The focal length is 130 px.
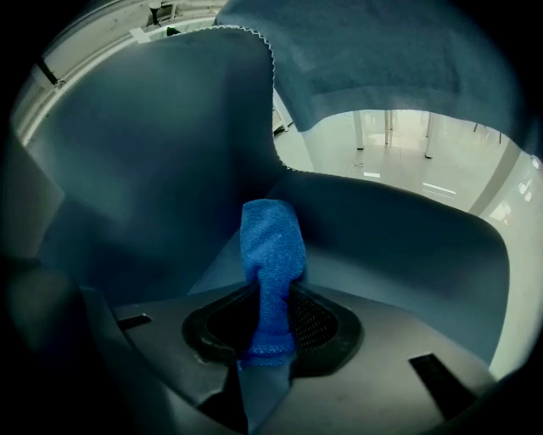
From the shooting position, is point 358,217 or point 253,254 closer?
point 253,254

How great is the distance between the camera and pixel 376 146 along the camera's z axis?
2.384 feet

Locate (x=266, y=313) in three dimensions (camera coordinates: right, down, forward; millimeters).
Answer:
(-5, 79, 94)

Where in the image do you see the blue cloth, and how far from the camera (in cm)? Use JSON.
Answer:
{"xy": [271, 246], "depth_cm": 10.7}

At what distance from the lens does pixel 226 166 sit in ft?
0.55

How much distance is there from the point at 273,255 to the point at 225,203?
0.12 meters

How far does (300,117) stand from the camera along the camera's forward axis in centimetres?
23.3

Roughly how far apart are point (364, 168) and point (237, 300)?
92.9 cm

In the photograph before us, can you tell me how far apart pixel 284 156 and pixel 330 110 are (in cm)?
106.0

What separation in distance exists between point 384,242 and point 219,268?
0.701 ft

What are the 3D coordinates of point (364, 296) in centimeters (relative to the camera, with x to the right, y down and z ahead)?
(8.0, 6.8, 8.9)

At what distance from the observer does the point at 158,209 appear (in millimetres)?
129

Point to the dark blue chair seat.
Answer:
(398, 246)

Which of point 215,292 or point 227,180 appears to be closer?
point 215,292

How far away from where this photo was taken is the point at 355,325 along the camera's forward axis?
4.1 cm

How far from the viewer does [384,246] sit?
4.00 inches

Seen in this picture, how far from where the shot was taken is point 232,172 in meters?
0.18

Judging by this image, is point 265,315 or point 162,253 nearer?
point 265,315

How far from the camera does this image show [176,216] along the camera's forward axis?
0.475 ft
